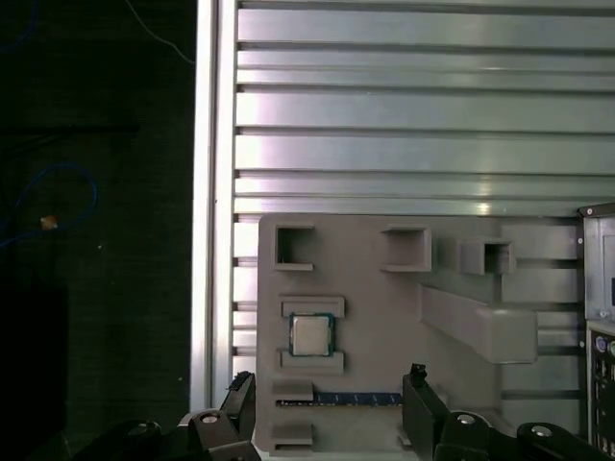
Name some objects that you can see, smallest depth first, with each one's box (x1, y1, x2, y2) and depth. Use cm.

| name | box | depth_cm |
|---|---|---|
| blue ram memory stick | [277, 392, 402, 407] | 32.2 |
| cpu processor chip | [289, 313, 334, 356] | 32.4 |
| gray plastic tray | [256, 214, 537, 456] | 33.9 |
| blue cable | [0, 162, 98, 249] | 120.3 |

